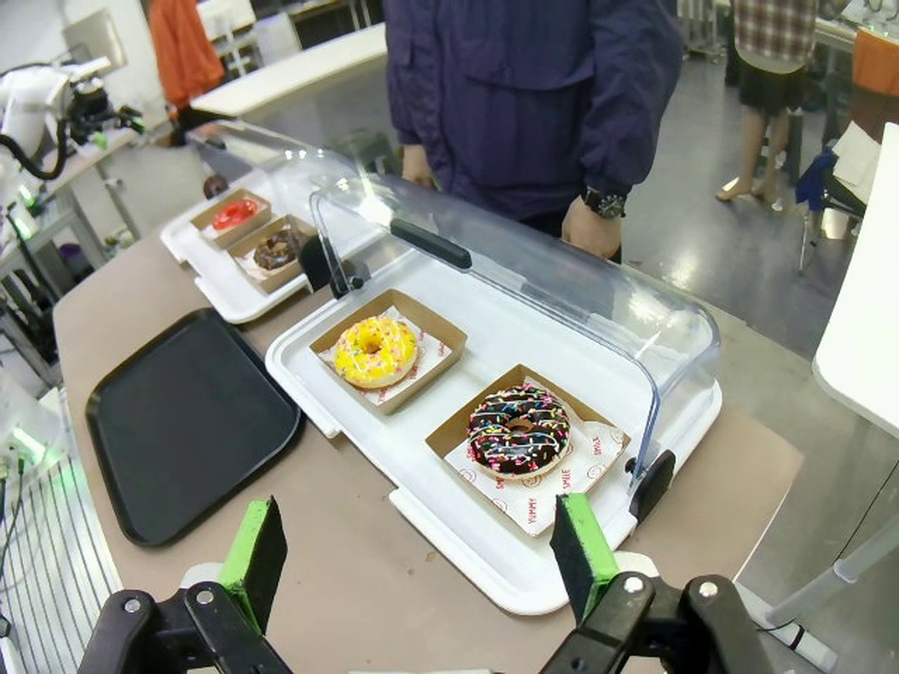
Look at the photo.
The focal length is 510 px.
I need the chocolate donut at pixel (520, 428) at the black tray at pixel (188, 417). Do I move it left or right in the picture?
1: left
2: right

1

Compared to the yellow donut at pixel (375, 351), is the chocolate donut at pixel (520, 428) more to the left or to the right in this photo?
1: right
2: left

1

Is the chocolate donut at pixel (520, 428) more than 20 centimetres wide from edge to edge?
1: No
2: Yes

1

